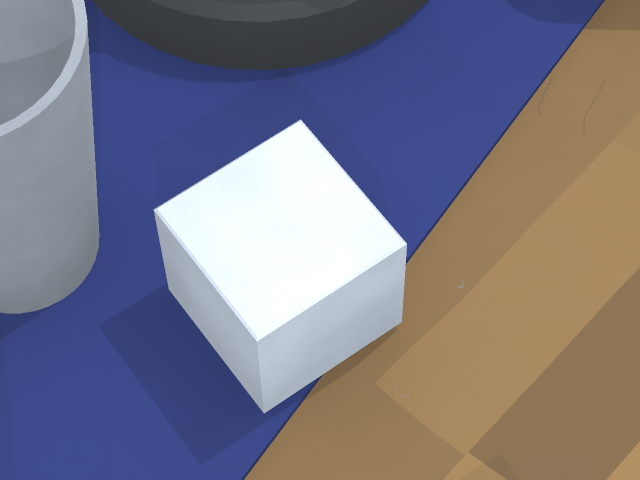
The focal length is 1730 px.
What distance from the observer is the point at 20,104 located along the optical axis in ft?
1.716

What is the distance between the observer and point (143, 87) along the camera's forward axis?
57.5cm

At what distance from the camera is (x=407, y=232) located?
54.7 cm

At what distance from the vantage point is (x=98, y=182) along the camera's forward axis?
0.557 metres

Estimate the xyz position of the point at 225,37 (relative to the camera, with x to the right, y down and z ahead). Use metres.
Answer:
(-0.030, -0.065, 0.558)

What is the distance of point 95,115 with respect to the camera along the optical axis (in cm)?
57.0

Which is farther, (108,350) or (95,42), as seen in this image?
(95,42)

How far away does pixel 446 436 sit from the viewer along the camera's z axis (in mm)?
517

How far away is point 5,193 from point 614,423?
0.634 feet

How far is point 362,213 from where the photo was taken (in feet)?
1.612

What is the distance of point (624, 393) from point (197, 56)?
6.95 inches

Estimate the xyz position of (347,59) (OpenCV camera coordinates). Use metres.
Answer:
(0.009, -0.060, 0.579)

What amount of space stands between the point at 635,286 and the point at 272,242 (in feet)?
0.408

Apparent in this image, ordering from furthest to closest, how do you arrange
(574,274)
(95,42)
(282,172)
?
(95,42) → (574,274) → (282,172)

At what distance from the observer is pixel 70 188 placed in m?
0.484

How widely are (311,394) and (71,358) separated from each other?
7.4 centimetres

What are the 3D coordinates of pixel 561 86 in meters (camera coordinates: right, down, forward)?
(0.080, -0.051, 0.576)

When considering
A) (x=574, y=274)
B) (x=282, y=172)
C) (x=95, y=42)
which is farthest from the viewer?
(x=95, y=42)

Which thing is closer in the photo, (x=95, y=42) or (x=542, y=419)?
(x=542, y=419)

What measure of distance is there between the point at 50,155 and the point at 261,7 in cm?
11.6

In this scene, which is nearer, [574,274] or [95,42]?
[574,274]

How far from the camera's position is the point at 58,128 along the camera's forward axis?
45.1 cm
